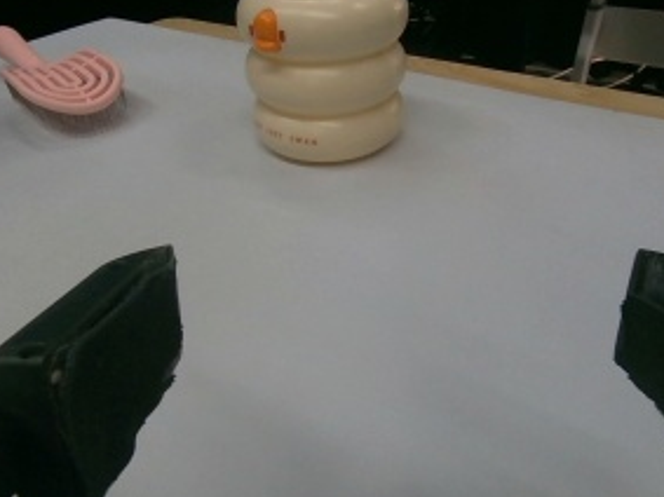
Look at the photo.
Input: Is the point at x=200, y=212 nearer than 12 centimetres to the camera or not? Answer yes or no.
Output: no
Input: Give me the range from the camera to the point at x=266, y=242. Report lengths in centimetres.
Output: 26.7 centimetres
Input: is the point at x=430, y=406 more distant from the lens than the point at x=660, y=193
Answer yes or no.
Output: no
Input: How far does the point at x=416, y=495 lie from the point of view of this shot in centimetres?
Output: 16.2 centimetres
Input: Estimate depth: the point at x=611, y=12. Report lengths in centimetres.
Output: 143.3 centimetres
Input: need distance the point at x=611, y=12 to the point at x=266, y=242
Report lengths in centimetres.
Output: 158.6 centimetres
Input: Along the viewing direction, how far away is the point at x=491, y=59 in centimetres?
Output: 180.4 centimetres
